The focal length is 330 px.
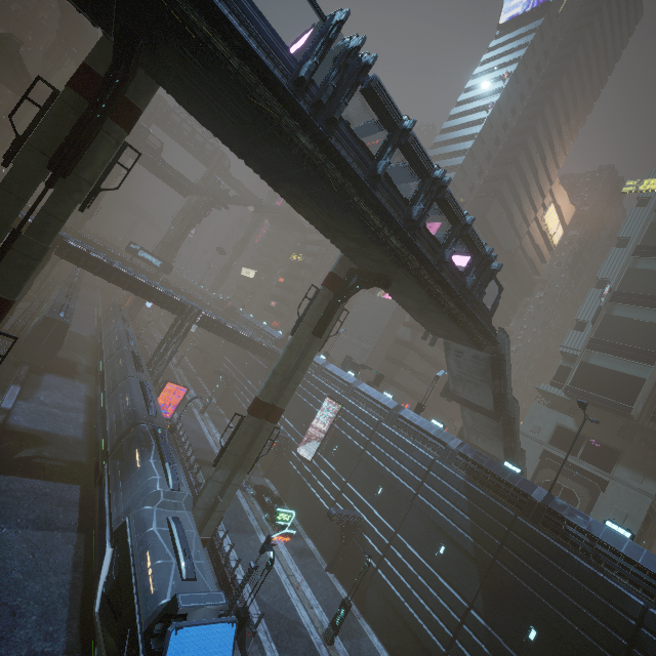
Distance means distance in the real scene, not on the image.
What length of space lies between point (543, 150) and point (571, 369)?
126 feet

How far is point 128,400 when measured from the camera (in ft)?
78.3

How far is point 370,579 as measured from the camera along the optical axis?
23.9 metres

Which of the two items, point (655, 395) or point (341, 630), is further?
point (655, 395)

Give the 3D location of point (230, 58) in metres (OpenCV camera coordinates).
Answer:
(-2.91, -8.00, 9.76)

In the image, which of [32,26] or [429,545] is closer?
[429,545]

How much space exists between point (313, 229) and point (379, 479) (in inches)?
2461

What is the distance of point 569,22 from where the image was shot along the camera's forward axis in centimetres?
5625

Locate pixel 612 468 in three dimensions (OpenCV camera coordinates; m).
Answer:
(27.99, 13.87, 32.28)

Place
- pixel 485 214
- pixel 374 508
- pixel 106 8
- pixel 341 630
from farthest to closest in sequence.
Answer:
pixel 485 214
pixel 374 508
pixel 341 630
pixel 106 8

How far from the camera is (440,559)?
2156 centimetres

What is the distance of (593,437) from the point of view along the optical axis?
34125 mm

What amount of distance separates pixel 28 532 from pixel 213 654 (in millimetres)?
13175

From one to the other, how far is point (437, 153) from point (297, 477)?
54187 mm

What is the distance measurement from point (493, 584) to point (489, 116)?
59.4m

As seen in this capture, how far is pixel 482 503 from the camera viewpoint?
2120 centimetres

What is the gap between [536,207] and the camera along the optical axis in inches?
2269

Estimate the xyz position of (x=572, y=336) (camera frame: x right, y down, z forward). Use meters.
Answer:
(29.60, 1.06, 39.72)

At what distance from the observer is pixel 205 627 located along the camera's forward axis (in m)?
10.9

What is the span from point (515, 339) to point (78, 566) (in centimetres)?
8581

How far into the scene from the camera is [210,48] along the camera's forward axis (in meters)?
9.60

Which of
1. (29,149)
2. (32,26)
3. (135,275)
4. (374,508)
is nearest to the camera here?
(29,149)

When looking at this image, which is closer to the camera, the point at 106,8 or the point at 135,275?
the point at 106,8
